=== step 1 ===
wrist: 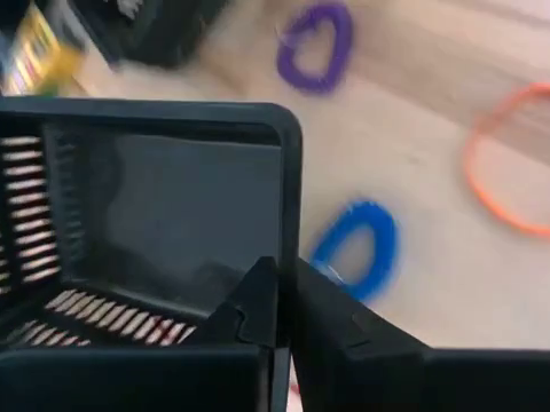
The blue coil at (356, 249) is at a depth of 19.3 centimeters.
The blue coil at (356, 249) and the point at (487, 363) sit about 16.0 centimeters from each other.
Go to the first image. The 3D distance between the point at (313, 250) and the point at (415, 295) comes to 5.5 centimeters.
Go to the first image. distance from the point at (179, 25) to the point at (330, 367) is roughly 24.8 centimeters
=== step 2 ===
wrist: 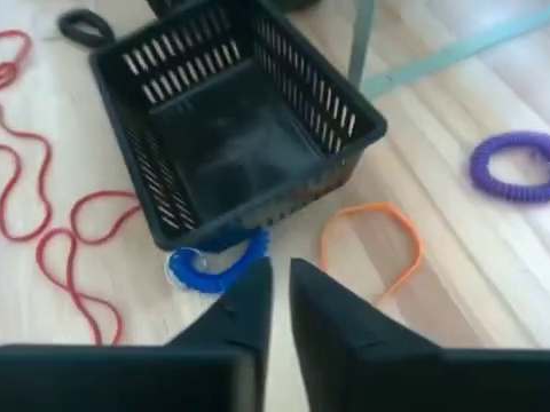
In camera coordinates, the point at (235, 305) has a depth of 7.3 centimeters.
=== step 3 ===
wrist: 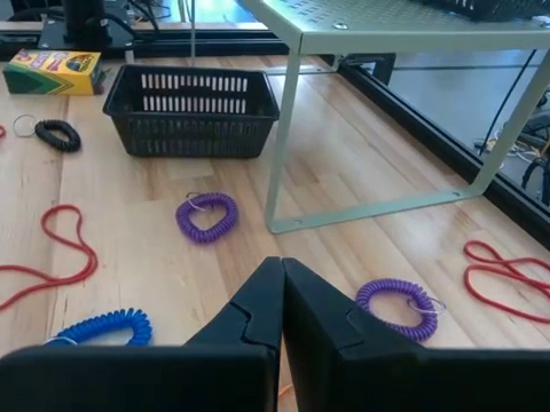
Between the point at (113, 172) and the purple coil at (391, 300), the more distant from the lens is the point at (113, 172).
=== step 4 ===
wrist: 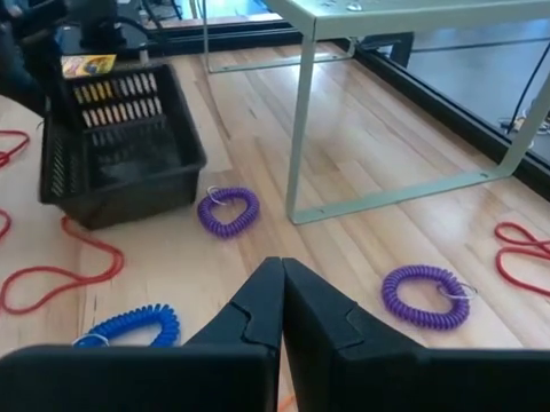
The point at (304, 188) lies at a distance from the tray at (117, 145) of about 18.3 centimeters.
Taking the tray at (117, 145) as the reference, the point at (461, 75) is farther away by 242.6 centimeters.
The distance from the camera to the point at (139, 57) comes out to 53.3 centimeters.
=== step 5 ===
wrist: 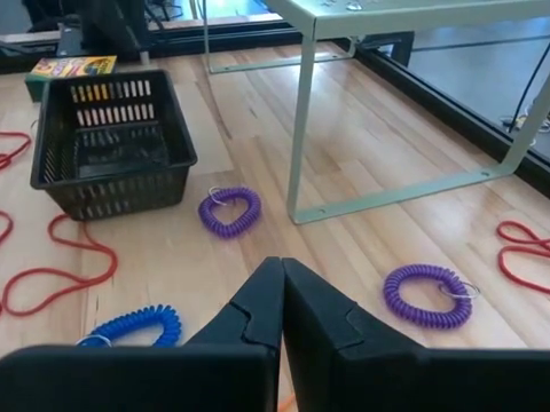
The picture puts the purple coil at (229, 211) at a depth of 30.2 centimeters.
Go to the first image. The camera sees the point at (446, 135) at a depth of 18.0 centimeters.
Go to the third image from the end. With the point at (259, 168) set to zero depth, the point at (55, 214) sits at -8.3 centimeters.
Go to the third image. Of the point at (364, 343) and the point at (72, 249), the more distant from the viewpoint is the point at (72, 249).
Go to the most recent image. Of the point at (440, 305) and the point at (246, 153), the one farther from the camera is the point at (246, 153).
